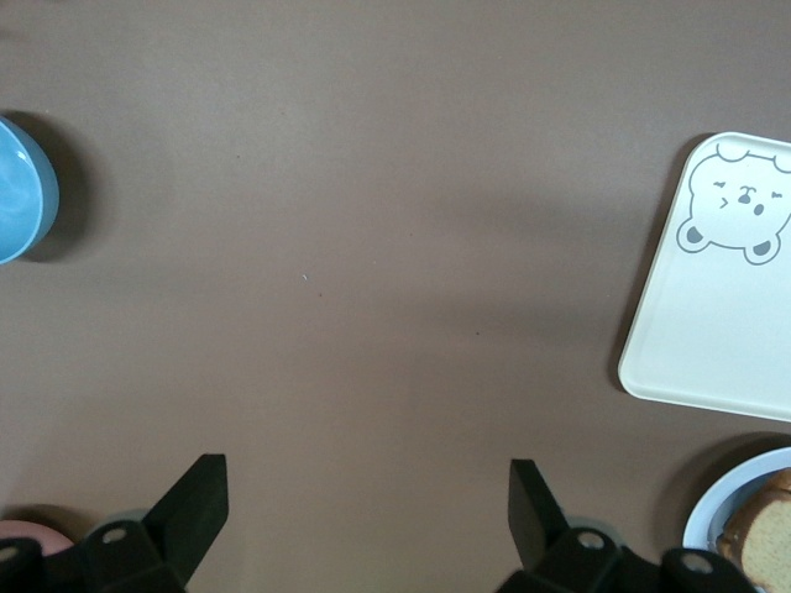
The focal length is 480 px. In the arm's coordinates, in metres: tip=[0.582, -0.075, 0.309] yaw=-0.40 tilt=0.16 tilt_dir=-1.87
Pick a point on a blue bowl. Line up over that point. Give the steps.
Blue bowl: pixel (29, 184)
Where the gripper would land: (382, 286)
Offset right in the image ≈ -0.315 m
Offset up in the image ≈ 0.103 m
Image right, in the arm's axes = (cos(yaw), sin(yaw)) = (cos(-0.40), sin(-0.40)) = (0.921, -0.389)
Image up, in the arm's axes = (-sin(yaw), cos(yaw)) = (0.389, 0.921)
Move = offset right · image right + offset up · image up = -0.315 · (0.921, -0.389) + 0.103 · (0.389, 0.921) = (-0.250, 0.217) m
Goal = tip + move = (0.582, -0.075) + (-0.250, 0.217) = (0.332, 0.142) m
Length of the move = √((-0.250)² + 0.217²) = 0.331 m
Lined up before moving (within 0.02 m)? 0.331 ≥ 0.02, so no
